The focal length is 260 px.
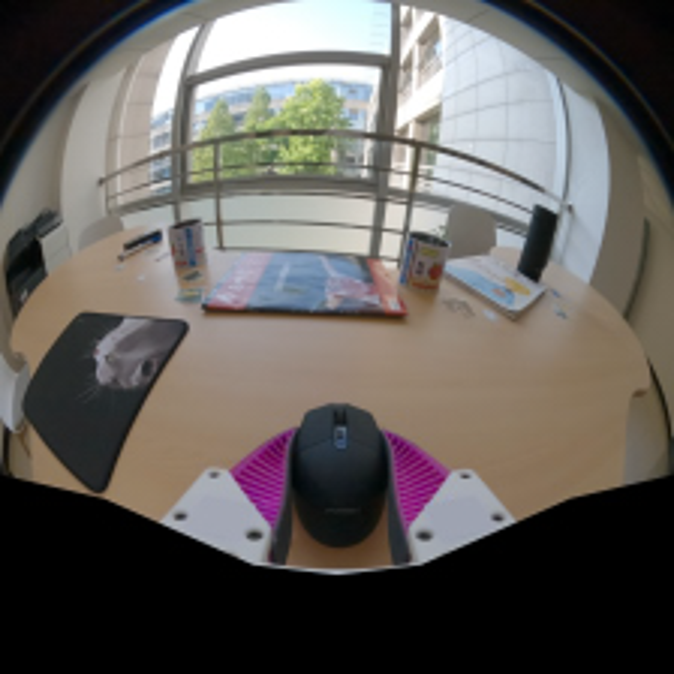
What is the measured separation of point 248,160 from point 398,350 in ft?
5.723

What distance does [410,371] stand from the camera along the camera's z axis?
0.889ft

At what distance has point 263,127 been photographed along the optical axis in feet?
4.135

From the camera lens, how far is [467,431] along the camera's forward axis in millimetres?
212

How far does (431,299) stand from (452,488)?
354mm

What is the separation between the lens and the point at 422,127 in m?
1.294

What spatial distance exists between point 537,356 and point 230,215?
74.82 inches

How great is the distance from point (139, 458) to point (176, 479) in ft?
0.145

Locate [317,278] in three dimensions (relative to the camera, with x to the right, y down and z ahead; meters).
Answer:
(-0.032, -0.092, 0.412)

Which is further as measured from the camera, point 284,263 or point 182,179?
point 182,179

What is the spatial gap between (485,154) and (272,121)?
1840 millimetres

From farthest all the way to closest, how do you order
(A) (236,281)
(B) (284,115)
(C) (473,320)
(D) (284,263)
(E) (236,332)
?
(B) (284,115), (D) (284,263), (A) (236,281), (C) (473,320), (E) (236,332)

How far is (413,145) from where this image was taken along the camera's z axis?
1237 mm

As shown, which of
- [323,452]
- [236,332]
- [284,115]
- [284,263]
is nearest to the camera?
[323,452]

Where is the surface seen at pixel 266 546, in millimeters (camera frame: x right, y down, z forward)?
(-20, 60, 54)

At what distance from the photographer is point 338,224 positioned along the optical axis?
1.655 m

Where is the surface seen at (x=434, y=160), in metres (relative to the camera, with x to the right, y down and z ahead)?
(0.628, -1.132, 1.335)

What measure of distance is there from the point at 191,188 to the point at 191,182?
0.051 m

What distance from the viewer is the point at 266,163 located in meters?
1.412

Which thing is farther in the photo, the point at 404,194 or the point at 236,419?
the point at 404,194

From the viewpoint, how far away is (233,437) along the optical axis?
0.194m

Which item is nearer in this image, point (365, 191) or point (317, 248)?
point (365, 191)

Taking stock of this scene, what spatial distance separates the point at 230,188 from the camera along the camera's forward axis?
1530 millimetres
